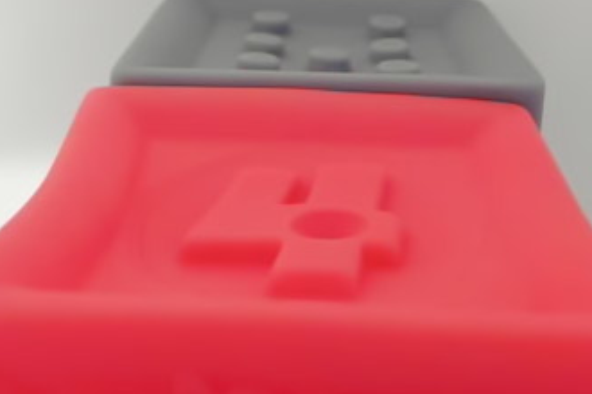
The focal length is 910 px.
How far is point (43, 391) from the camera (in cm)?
6.6
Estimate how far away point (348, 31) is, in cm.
14.7
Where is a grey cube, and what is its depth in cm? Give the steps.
Pixel: (418, 45)
Endpoints: (145, 28), (527, 62)
Size in the image = √((527 - 145)² + (62 - 28)²) = 384 px
Actual size ≈ 5.4 cm
Depth = focal length × actual size / size in the image = 910 × 5.4 / 384 = 12.8 cm
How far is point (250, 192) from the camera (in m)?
0.086
